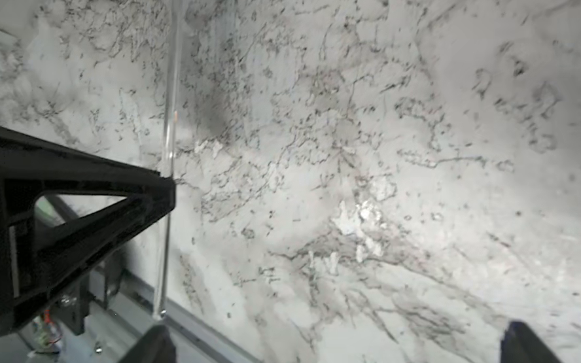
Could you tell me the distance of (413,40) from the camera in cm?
17.6

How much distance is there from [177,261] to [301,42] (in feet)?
0.588

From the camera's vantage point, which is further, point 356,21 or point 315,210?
point 315,210

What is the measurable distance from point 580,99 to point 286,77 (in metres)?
0.136

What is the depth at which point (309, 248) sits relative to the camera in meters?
0.239

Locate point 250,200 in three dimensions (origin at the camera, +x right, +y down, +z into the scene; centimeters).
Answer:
(-2.2, 0.8, 26.3)

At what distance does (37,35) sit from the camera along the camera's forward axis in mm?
430

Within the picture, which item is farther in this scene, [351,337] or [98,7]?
[98,7]

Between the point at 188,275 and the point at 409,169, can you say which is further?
the point at 188,275

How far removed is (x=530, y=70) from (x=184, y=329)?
0.276 meters

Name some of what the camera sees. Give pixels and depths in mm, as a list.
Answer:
- stick (176, 32): 274 mm

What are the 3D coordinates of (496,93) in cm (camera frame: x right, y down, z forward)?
(7.8, -3.2, 15.8)

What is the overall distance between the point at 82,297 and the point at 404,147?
0.348 m

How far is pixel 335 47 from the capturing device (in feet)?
0.665

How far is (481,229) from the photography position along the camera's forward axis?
17.4 centimetres

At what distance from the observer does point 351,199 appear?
8.45 inches

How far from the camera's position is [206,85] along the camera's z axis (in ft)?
0.895

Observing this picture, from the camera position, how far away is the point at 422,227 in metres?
0.192
